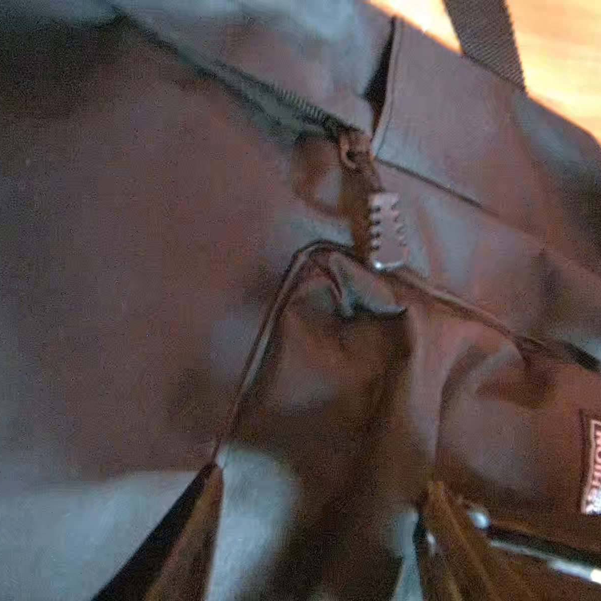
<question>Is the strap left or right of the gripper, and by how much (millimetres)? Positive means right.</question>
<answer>80</answer>
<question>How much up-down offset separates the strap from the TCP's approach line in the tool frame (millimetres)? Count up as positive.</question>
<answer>114</answer>
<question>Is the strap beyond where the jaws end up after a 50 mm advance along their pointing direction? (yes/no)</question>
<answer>Yes</answer>
